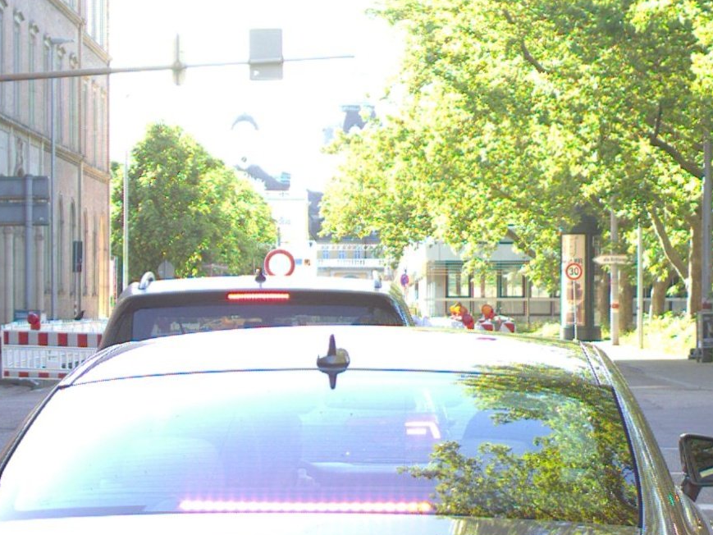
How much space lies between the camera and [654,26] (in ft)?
214

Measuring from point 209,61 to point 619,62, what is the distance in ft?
66.9

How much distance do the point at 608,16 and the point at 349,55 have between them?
65.7 ft

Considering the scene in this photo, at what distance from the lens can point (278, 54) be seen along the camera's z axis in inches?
1892

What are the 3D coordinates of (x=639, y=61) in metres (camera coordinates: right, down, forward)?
(6.68, -4.84, 66.40)

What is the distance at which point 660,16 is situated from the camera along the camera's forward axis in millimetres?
65294

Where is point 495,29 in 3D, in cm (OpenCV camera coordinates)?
(351, -601, 7141)

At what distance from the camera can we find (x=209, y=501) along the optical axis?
5.78m

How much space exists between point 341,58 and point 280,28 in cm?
120

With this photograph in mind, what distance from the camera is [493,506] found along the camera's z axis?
553 cm

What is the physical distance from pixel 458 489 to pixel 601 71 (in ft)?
205

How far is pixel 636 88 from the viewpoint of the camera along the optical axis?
66550mm

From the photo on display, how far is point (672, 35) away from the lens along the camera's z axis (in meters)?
66.2

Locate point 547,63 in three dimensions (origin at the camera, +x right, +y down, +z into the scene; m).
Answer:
(4.96, -5.24, 72.85)

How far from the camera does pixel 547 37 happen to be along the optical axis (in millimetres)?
71502

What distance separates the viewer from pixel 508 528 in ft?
17.6
